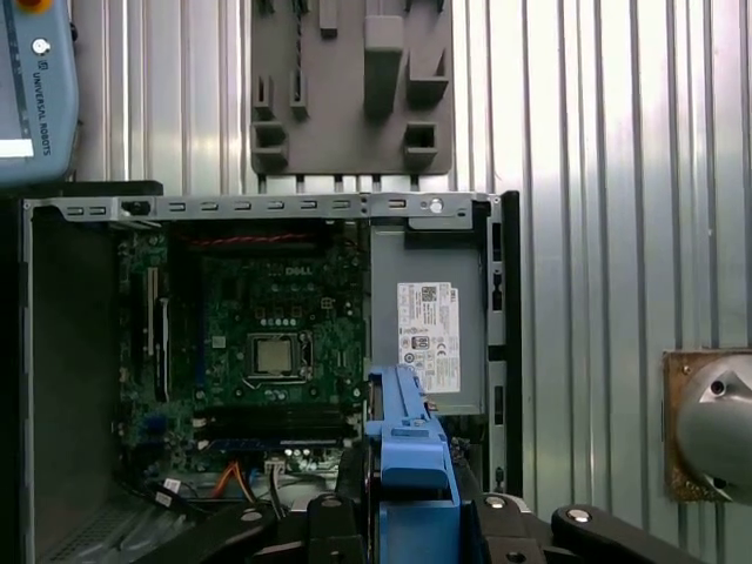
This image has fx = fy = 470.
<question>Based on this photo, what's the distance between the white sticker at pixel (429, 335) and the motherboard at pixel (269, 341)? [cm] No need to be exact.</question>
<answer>20 cm</answer>
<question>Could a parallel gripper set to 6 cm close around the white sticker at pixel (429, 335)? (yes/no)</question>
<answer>Yes</answer>
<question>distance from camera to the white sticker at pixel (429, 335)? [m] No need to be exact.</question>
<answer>0.33 m</answer>
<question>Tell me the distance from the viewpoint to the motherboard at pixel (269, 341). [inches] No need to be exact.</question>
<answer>18 in</answer>
